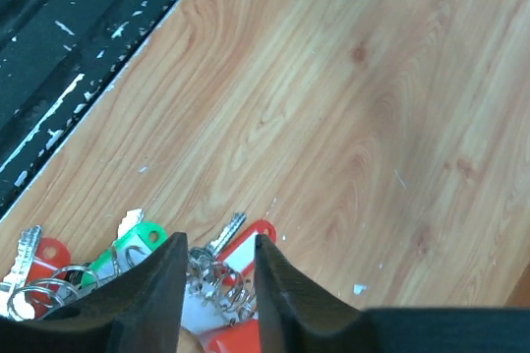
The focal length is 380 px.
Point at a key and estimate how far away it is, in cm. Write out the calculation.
Pixel: (205, 255)
Edge pixels: (194, 261), (246, 216)
Size in the image = sqrt((246 - 194)^2 + (261 - 216)^2) = 69 px
Actual size: about 4.2 cm
Distance from the camera = focal length * actual size / size in the image = 380 * 4.2 / 69 = 23.1 cm
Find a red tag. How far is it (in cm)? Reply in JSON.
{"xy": [233, 348], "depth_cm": 21.1}
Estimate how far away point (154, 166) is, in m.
0.202
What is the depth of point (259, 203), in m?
0.238
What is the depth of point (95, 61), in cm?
18.3
